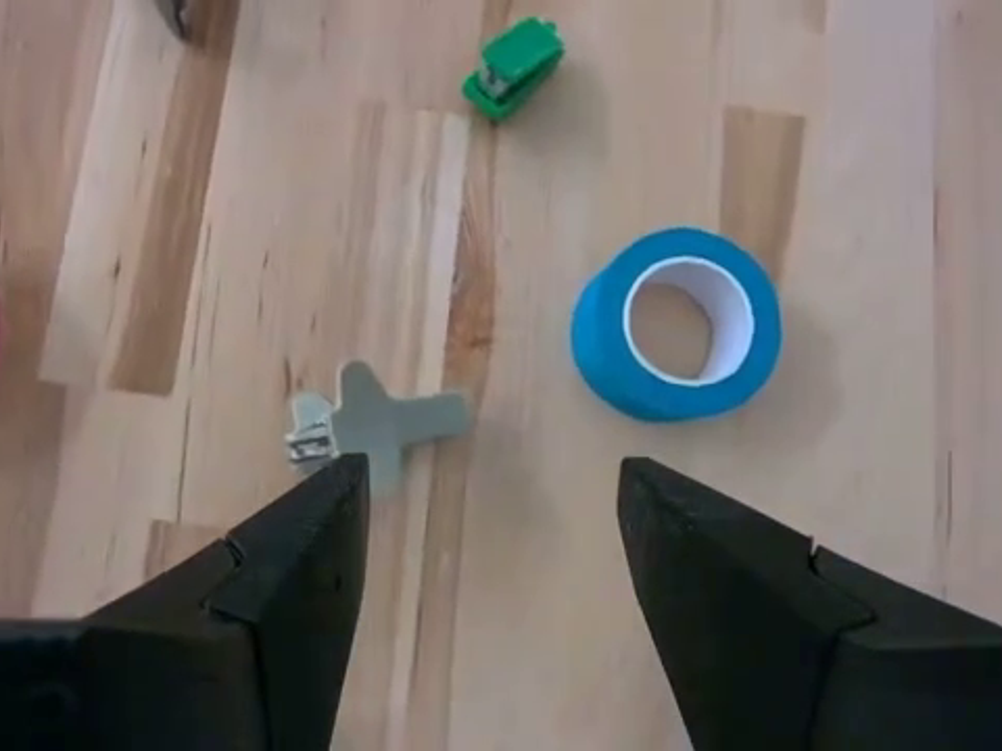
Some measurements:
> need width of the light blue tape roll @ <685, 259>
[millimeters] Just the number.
65
